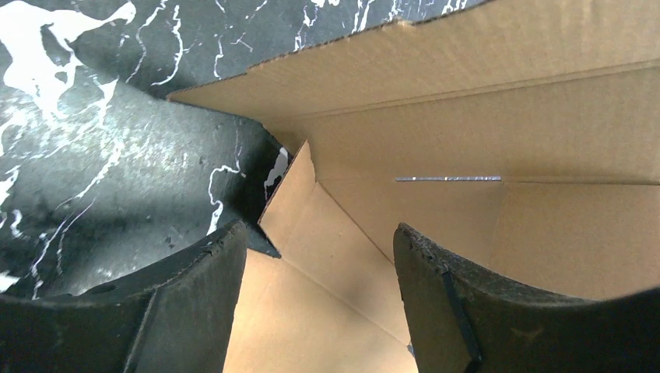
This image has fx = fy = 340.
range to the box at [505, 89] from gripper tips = 9.0 centimeters
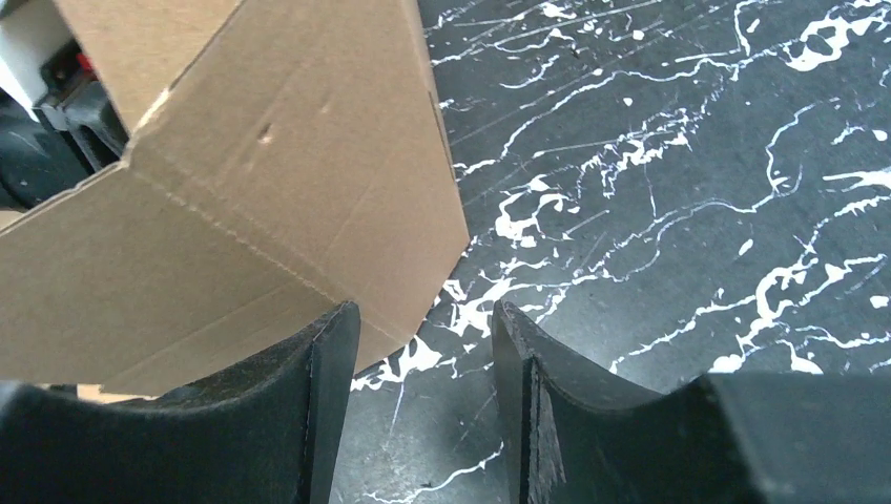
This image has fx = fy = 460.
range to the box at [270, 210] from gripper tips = 5.7 centimeters
